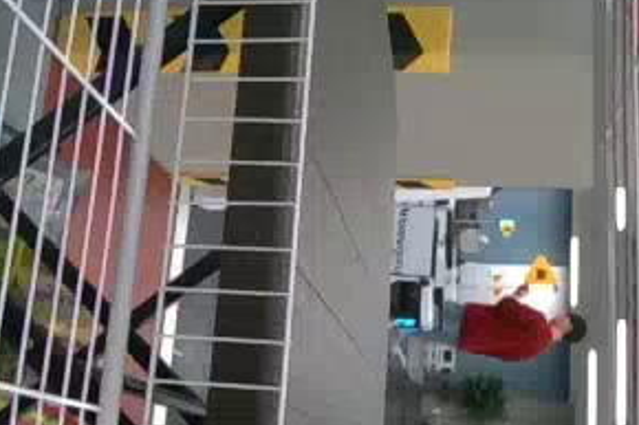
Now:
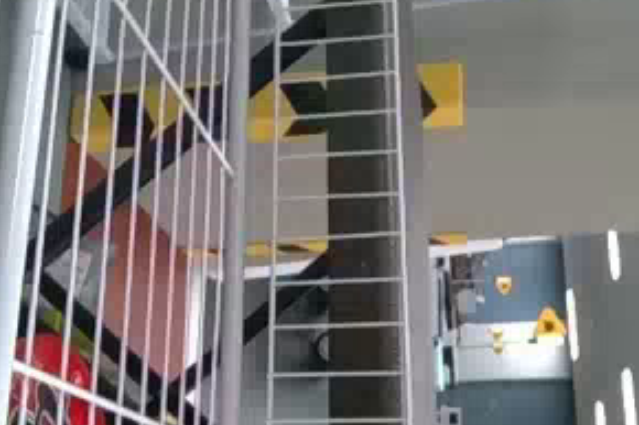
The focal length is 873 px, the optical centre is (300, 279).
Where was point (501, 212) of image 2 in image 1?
[515, 163]
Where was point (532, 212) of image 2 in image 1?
[546, 165]
